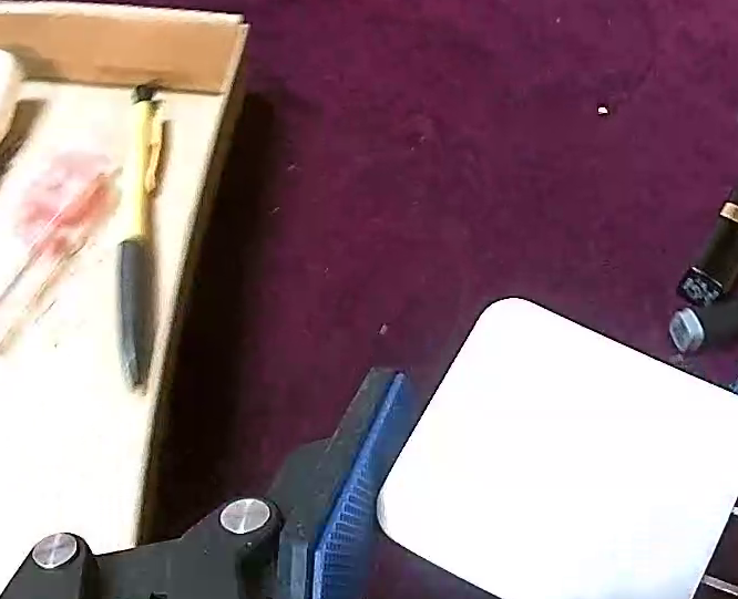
Work out whether the white square block at (570,487) or the yellow-black pen at (137,238) is the more distant one. Answer in a sentence.
The yellow-black pen is the farther one.
Tell me the distance between the yellow-black pen at (137,238) and the white square block at (570,487). Answer in a sentence.
They're about 16.9 centimetres apart.
Could you work out the distance between the cardboard tray at (232,83) and the spot at pixel (103,489)? Answer in a sentence.
My estimate is 13.8 centimetres.
How do the cardboard tray at (232,83) and the spot at pixel (617,378) compare, which is closer to the camera? Tell me briefly.
The spot at pixel (617,378).
Is it the case that the spot at pixel (284,324) is closer to the camera than the spot at pixel (103,489)?
no
What distance separates the spot at pixel (284,324) from the spot at pixel (544,384)? Tell me briefly.
About 12.6 centimetres, straight-line.
Which is the closer of the two, the spot at pixel (300,17) or the spot at pixel (544,384)? Tell me briefly.
Looks like the spot at pixel (544,384).
